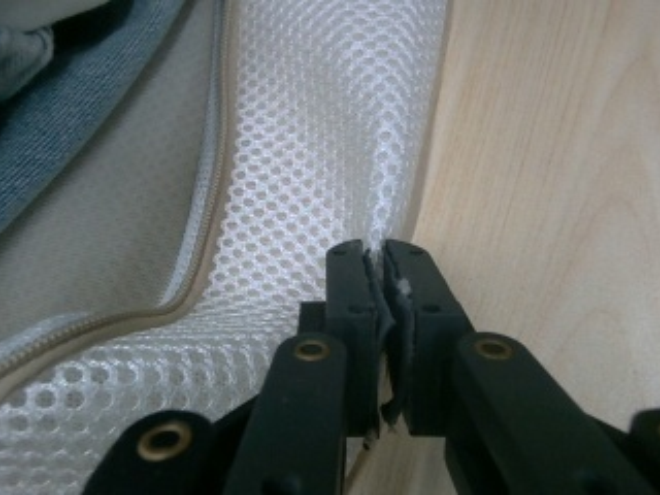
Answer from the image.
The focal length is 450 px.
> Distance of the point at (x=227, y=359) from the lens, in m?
0.088
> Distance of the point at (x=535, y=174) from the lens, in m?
0.118
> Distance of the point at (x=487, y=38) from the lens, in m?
0.131
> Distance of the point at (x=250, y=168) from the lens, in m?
0.110
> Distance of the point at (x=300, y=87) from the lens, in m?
0.115
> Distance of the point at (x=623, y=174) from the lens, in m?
0.116
